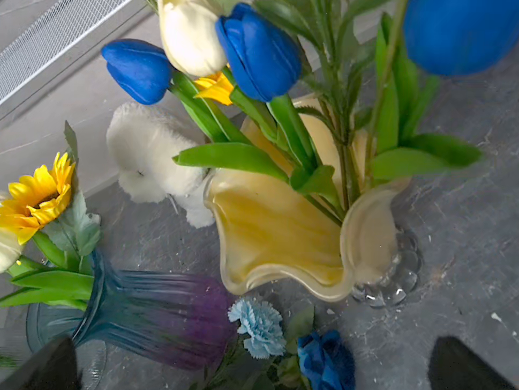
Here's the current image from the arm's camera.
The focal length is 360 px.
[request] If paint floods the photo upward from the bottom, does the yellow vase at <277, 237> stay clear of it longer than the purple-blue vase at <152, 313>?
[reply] yes
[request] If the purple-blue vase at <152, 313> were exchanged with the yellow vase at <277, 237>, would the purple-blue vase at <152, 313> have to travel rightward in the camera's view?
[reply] yes
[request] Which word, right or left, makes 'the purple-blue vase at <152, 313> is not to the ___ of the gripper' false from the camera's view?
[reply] left
